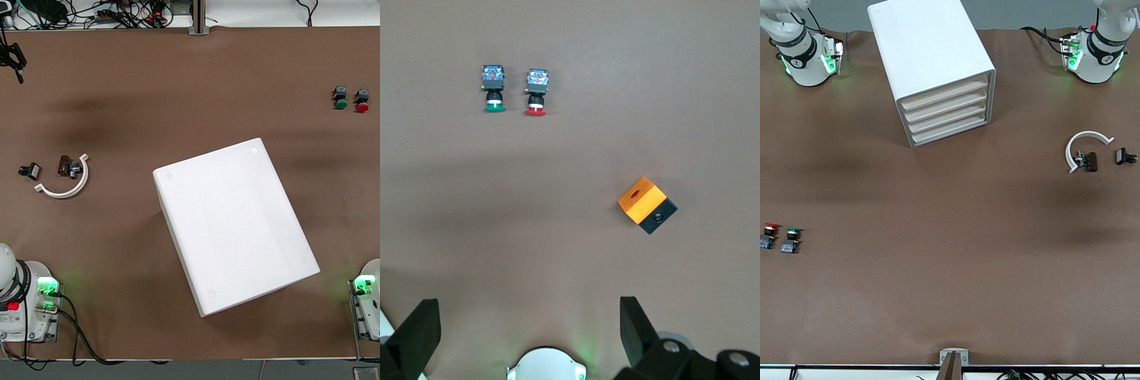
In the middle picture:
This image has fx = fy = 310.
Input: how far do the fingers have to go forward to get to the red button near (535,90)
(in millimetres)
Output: 403
